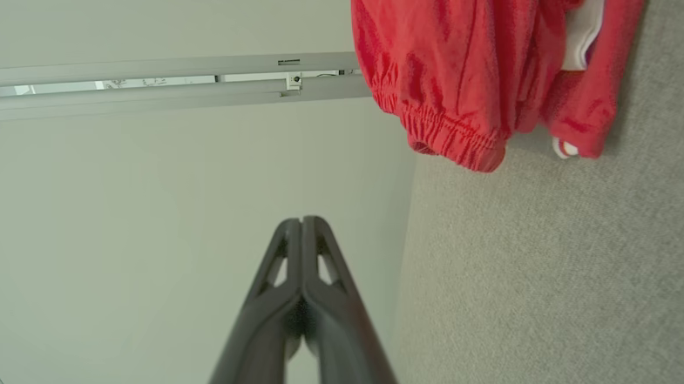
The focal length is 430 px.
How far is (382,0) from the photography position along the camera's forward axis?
0.262 metres

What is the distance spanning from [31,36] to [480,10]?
66.7 centimetres

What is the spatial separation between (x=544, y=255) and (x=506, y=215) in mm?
40

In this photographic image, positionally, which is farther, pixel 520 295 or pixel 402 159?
pixel 402 159

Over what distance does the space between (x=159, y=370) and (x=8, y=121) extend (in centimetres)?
66.9

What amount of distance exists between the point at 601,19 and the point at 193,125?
0.624 meters

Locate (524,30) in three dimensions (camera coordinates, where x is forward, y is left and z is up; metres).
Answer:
(0.182, -0.072, 0.065)

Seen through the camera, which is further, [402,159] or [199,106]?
[402,159]

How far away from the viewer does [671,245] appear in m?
0.174

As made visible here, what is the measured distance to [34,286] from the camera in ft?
2.665

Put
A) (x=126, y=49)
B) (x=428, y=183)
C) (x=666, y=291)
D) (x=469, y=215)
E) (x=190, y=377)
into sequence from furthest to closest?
(x=190, y=377)
(x=126, y=49)
(x=428, y=183)
(x=469, y=215)
(x=666, y=291)

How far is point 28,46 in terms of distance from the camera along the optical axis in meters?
0.587

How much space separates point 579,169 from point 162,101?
0.602m

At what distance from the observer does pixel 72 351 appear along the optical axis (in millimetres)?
922

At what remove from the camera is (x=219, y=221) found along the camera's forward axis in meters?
0.808

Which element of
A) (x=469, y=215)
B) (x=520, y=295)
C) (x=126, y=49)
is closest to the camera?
(x=520, y=295)

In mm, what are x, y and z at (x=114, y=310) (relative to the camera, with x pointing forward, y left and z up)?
(877, 489, -258)

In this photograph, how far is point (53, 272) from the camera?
31.59 inches

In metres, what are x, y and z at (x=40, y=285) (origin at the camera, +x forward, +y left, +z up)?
(0.813, 0.618, -0.193)

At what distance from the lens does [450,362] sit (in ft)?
1.234

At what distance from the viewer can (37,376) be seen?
94.4 centimetres

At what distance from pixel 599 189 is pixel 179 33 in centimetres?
59.9

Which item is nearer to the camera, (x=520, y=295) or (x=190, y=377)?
(x=520, y=295)
